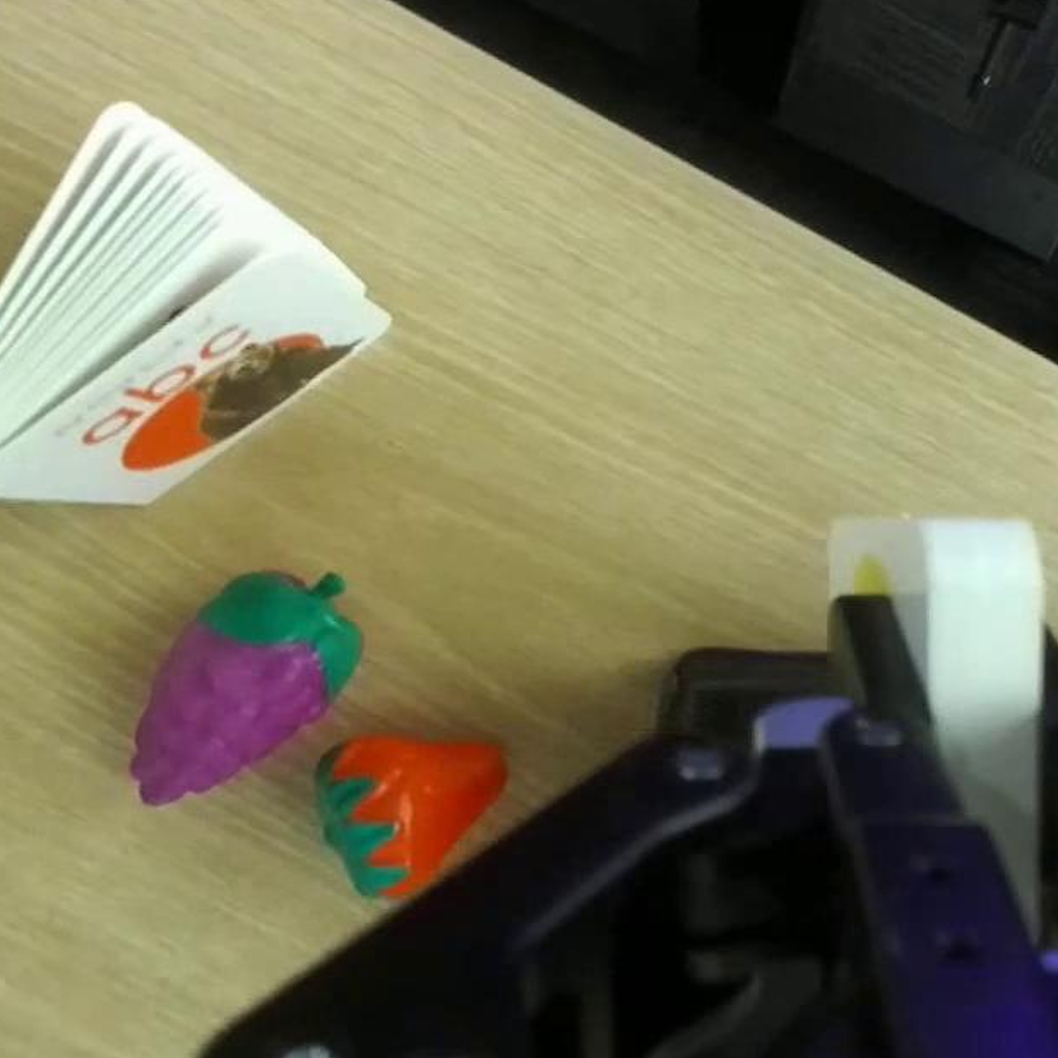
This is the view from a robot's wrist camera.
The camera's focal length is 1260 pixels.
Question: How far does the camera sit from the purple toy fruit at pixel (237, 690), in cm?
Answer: Looks like 32.1 centimetres.

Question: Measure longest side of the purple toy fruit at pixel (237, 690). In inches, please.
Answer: Around 2.5 inches, longest side.

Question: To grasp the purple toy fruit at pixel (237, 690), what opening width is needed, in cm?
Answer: 4.1 centimetres, roughly.

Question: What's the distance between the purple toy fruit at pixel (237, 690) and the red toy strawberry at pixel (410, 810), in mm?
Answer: 54 millimetres or so.

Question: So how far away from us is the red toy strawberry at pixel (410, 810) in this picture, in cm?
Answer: 32.7 centimetres or so.

